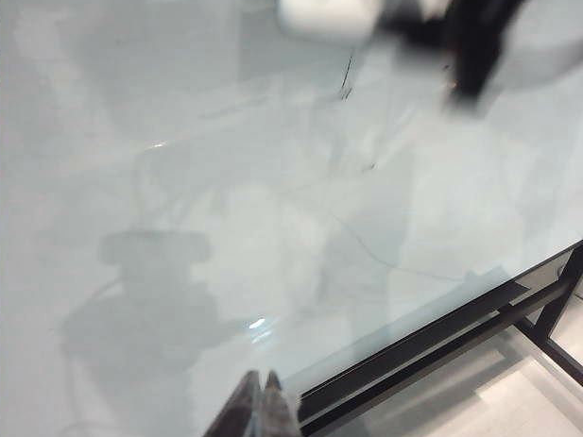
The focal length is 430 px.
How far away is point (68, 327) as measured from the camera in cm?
35.6

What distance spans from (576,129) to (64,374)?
67.7 cm

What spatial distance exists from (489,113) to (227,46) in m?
0.32

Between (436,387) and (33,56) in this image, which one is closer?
(33,56)

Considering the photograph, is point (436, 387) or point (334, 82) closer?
point (334, 82)

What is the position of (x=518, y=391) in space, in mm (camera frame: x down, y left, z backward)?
(423, -554, -1040)

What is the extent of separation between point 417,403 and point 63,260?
929 millimetres

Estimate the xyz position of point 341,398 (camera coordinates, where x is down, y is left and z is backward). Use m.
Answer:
(0.253, -0.070, -0.604)

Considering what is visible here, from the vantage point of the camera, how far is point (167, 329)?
40.8 cm

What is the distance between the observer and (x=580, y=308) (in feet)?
4.09

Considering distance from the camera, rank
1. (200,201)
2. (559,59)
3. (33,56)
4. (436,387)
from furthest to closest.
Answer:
(436,387) > (559,59) > (200,201) > (33,56)

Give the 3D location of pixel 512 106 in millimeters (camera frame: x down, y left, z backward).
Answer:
(-129, -253, -486)

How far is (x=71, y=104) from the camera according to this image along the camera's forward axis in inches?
10.61

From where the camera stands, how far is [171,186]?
33.1 cm

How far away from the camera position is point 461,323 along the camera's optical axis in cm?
68.8

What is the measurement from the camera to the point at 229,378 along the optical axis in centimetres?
49.1

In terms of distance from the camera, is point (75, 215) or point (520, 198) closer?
point (75, 215)

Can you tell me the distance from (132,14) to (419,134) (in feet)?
0.94

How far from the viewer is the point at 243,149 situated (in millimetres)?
344

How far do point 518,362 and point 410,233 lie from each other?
802mm

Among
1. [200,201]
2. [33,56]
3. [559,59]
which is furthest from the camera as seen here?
[559,59]

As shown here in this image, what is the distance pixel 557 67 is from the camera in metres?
0.49

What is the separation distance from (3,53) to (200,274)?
8.69 inches
